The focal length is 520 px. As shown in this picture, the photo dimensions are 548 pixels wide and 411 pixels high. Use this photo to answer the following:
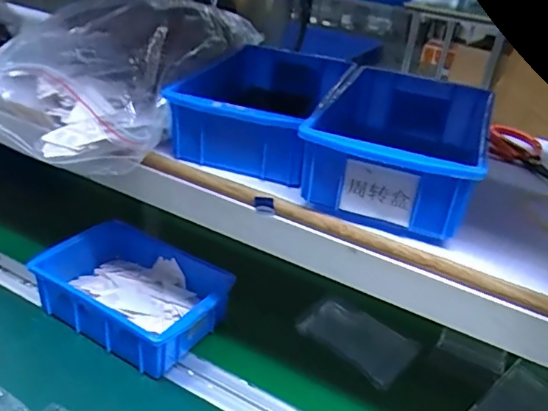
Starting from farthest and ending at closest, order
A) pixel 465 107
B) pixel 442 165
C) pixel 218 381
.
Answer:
1. pixel 218 381
2. pixel 465 107
3. pixel 442 165

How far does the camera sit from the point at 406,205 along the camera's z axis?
378 mm

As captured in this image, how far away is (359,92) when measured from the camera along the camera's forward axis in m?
0.519

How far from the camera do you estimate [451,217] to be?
1.216 feet

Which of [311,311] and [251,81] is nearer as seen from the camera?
[251,81]

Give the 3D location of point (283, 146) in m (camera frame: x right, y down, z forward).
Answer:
(0.007, -0.046, 0.410)

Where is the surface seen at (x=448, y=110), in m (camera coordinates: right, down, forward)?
(0.167, -0.091, 0.503)

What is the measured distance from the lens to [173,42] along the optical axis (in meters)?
0.484

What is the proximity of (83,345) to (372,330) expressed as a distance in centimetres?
32.7

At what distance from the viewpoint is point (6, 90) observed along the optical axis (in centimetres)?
49.8

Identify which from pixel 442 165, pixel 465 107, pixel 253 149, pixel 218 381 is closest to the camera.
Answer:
pixel 442 165

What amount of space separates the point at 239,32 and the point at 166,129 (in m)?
0.187

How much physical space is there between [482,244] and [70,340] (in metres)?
0.442

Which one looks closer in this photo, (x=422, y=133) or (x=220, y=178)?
(x=220, y=178)

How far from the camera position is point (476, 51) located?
2.309 m

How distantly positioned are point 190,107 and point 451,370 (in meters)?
0.397

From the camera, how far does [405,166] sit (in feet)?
1.172

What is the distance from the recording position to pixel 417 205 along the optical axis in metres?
0.373

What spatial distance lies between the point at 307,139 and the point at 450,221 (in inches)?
4.61

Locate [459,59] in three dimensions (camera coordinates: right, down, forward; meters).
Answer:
(0.833, -0.658, 2.357)

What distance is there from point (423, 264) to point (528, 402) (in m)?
0.286

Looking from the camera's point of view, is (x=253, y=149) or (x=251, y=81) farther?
(x=251, y=81)

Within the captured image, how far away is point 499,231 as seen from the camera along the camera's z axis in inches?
16.03
